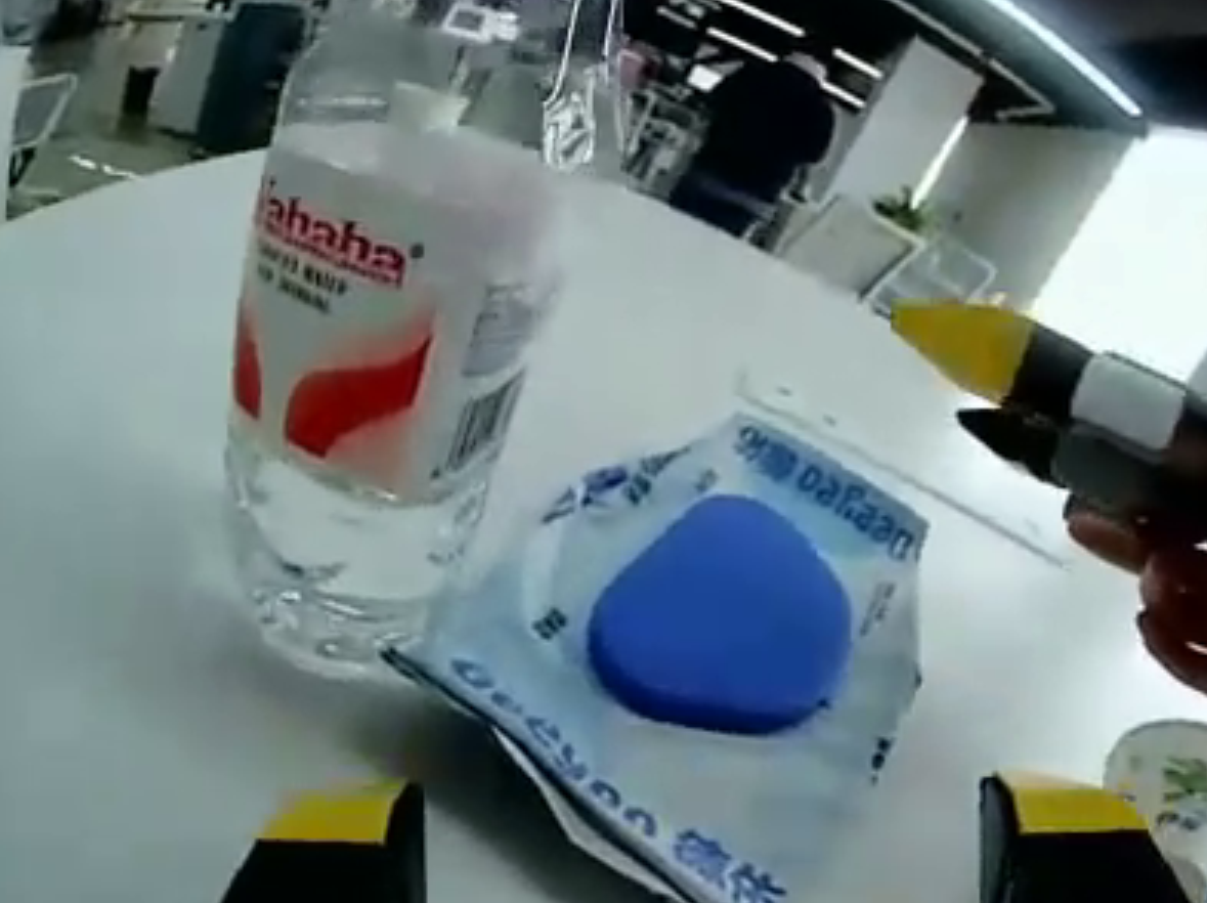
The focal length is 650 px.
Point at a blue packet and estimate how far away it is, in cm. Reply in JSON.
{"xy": [732, 818], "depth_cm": 15.3}
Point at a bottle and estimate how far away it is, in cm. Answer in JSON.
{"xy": [453, 93], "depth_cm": 6.9}
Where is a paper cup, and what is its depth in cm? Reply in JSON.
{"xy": [1183, 772], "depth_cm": 15.4}
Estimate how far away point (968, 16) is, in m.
3.399
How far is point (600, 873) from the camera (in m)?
0.127
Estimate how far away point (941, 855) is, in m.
0.169
